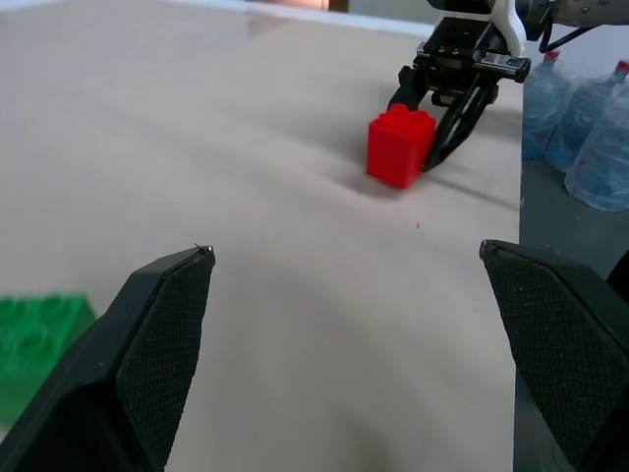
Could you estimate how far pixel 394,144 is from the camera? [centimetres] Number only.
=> 24.2
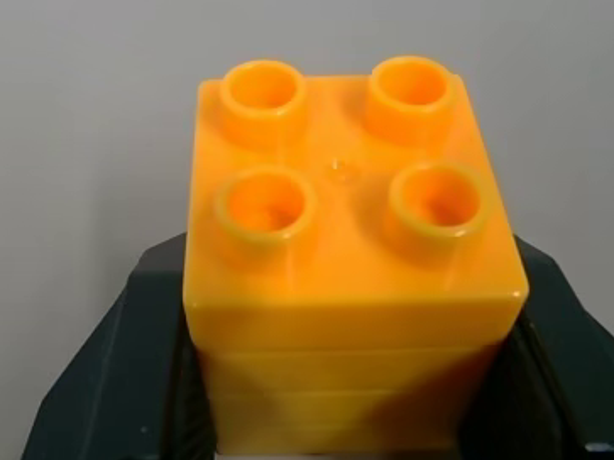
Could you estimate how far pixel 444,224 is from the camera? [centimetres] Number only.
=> 7.0
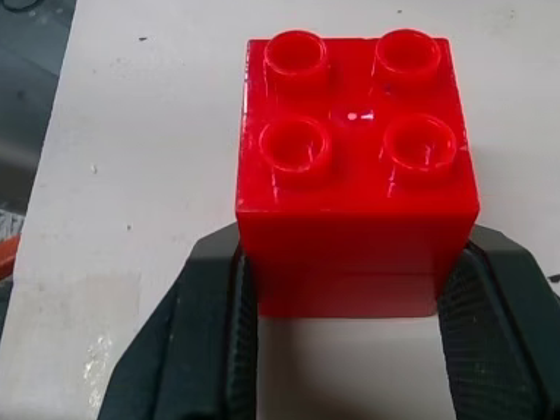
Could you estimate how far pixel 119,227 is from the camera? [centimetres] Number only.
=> 11.2
